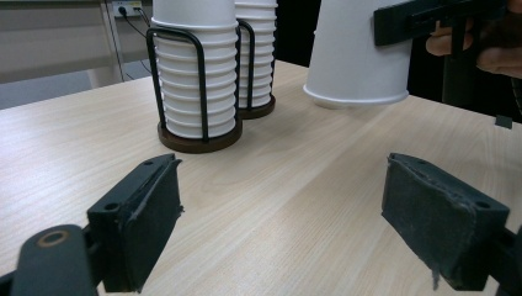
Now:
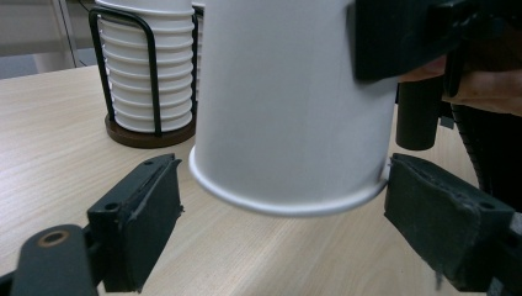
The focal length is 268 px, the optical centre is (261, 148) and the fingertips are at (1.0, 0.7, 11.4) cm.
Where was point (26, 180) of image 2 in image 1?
[95, 183]
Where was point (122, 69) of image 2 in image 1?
[173, 81]
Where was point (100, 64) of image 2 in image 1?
[154, 77]
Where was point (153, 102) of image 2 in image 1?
[201, 110]
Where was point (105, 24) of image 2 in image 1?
[160, 41]
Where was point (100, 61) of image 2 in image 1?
[154, 74]
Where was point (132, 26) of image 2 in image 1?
[184, 41]
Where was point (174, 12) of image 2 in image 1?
[220, 26]
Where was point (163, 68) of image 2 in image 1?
[210, 78]
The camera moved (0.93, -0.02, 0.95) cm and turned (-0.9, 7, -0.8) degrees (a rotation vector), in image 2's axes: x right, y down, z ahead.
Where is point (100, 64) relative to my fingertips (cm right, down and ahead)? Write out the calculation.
Match in image 1: (154, 77)
Lens distortion: small, but the parallax is too slight for a reliable depth
Depth ≈ 25.2 cm
Right of the camera = (x − centre x) × depth ÷ focal length = (100 − 261) × 25.2 ÷ 268 = -15.1 cm
Down from the camera = (y − centre y) × depth ÷ focal length = (64 − 148) × 25.2 ÷ 268 = -7.9 cm
Offset = (right, down, depth) − fingertips = (-15.1, -7.9, 25.2) − (1.0, 0.7, 11.4) = (-16.1, -8.6, 13.8) cm
Between the fingers? no
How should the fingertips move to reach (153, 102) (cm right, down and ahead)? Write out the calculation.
Match in image 1: (201, 110)
Lens distortion: small
With the camera's turn undone = (201, 110) rotated by (0.9, -7, 0.8) degrees = (166, 103)
Disparity in x = 166 − 153 = 13 px
Pixels from centre = 166 − 261 = -95 px
Depth = (focal length × move right − pixels from centre × move ahead) ÷ disparity = (268 × 0.93 − (-95) × 0.95) ÷ 13 = (249.24 − (-90.25)) ÷ 13 = 339.49 ÷ 13 = 26.1 cm
Right of the camera = (x − centre x) × depth ÷ focal length = (153 − 261) × 26.1 ÷ 268 = -10.5 cm
Down from the camera = (y − centre y) × depth ÷ focal length = (102 − 148) × 26.1 ÷ 268 = -4.5 cm
Offset = (right, down, depth) − fingertips = (-10.5, -4.5, 26.1) − (1.0, 0.7, 11.4) = (-11.5, -5.2, 14.7) cm
Between the fingers? no
